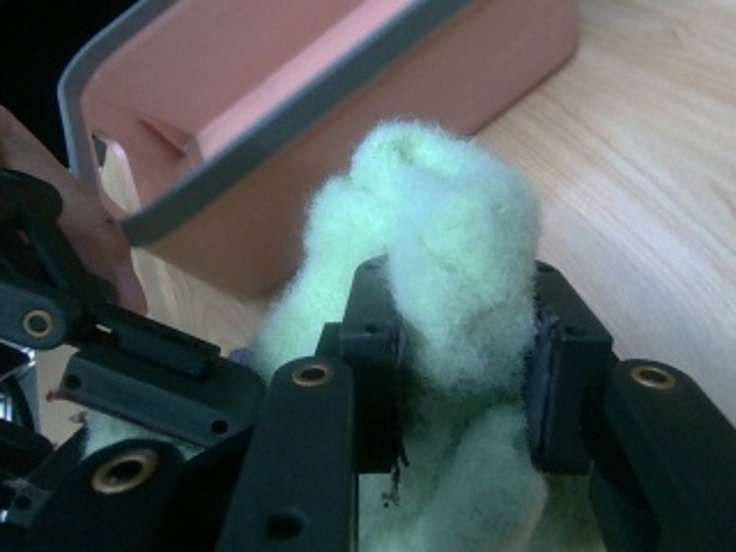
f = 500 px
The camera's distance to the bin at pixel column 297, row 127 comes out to 0.21 metres.
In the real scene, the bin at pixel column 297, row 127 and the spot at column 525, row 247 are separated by 0.15 metres, point to point.
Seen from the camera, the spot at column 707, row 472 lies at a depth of 0.05 metres.
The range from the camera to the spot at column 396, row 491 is 0.08 metres.
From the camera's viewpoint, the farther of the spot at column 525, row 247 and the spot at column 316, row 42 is the spot at column 316, row 42.
